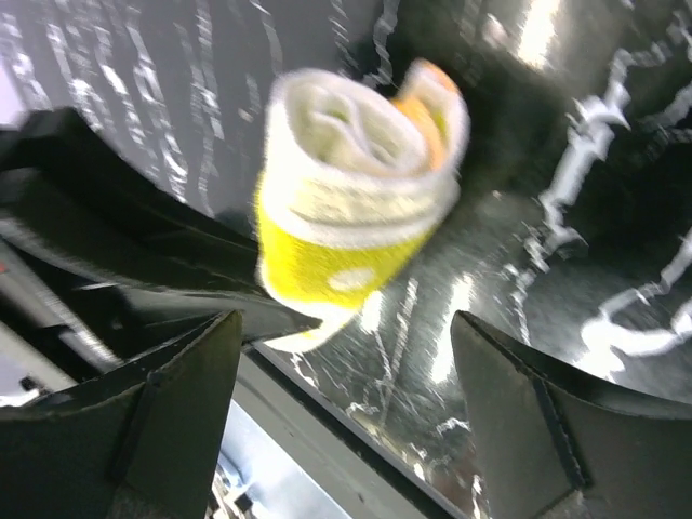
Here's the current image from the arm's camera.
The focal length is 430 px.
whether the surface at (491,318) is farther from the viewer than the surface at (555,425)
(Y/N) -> Y
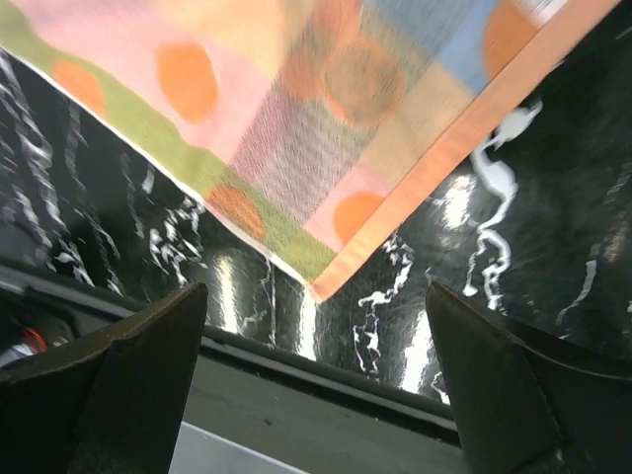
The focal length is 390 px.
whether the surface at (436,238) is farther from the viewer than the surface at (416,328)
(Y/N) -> N
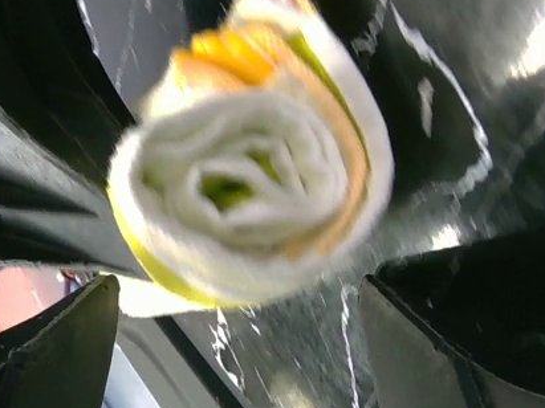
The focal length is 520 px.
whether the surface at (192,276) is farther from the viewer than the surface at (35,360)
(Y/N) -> Y
